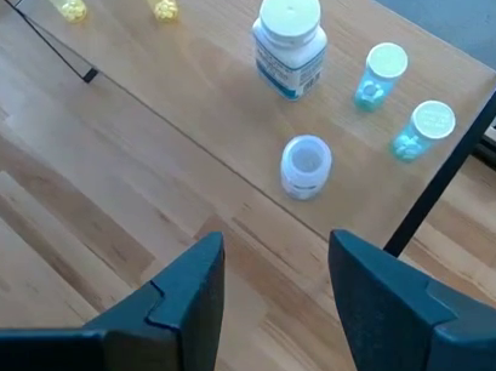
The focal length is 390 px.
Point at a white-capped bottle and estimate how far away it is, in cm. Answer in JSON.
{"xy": [290, 36], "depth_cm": 25.1}
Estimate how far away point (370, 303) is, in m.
0.080
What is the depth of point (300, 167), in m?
0.254
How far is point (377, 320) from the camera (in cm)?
7.6
